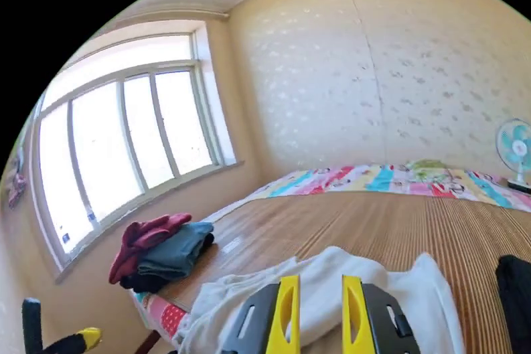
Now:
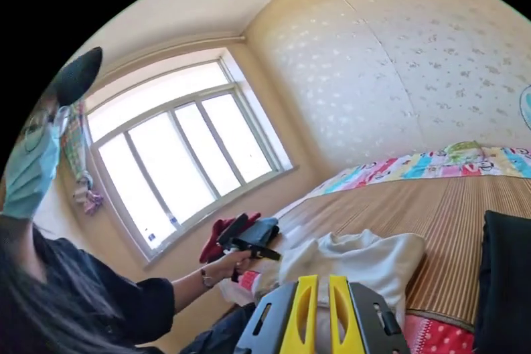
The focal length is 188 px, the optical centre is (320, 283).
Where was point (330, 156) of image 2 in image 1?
[279, 156]
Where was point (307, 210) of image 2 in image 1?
[249, 216]
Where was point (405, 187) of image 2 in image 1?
[375, 201]
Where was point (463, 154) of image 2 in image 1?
[430, 172]
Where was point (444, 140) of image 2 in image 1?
[407, 154]
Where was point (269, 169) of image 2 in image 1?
[209, 162]
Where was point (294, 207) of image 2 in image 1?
[233, 210]
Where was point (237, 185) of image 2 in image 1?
[170, 176]
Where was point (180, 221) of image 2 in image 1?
[98, 218]
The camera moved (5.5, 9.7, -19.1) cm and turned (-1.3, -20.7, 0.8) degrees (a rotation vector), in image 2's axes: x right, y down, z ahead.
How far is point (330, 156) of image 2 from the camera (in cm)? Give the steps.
In image 1: (279, 156)
Lens distortion: too large to triangulate
Depth by eye ≈ 188.7 cm
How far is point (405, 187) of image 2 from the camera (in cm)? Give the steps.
In image 1: (375, 201)
Lens distortion: too large to triangulate
Depth by eye ≈ 77.2 cm
